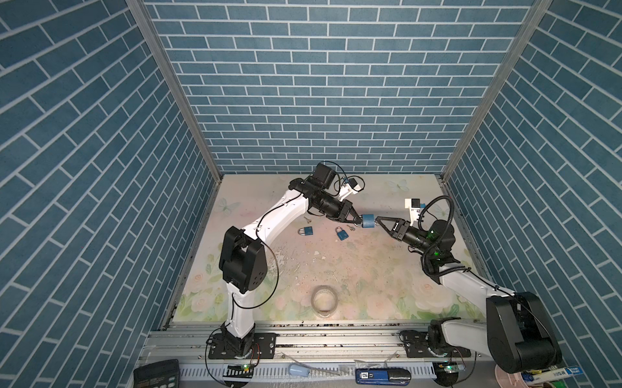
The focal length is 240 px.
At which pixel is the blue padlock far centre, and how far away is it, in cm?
(342, 235), 100.1 cm
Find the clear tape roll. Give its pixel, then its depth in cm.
(324, 299), 84.8 cm
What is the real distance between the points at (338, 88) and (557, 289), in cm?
94.2
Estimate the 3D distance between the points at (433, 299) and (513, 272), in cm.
29.0
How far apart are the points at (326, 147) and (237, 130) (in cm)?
41.0
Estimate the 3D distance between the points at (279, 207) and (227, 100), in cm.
62.3
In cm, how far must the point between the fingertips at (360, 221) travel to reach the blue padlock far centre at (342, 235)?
23.3
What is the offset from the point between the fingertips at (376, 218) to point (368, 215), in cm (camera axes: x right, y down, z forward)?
-2.8, -0.9, -0.4
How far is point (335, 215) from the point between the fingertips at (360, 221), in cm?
10.5
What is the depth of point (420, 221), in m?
0.751
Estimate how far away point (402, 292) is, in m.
0.864
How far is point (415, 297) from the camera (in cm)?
85.5
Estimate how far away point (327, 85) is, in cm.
90.6
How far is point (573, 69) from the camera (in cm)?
63.5
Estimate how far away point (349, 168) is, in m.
1.242
